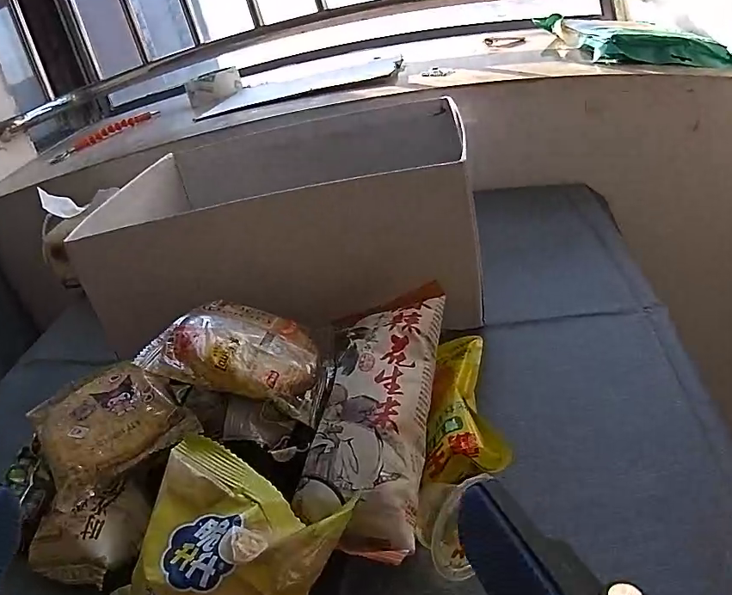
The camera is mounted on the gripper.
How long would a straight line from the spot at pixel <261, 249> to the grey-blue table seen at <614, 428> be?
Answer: 24.3 cm
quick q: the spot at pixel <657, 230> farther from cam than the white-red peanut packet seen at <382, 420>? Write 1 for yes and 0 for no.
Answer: 1
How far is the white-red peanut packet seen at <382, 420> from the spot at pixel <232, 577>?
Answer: 9.7 cm
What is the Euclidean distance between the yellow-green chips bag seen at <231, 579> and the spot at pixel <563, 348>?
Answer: 25.2 cm
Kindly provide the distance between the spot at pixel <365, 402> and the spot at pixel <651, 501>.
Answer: 15.7 cm
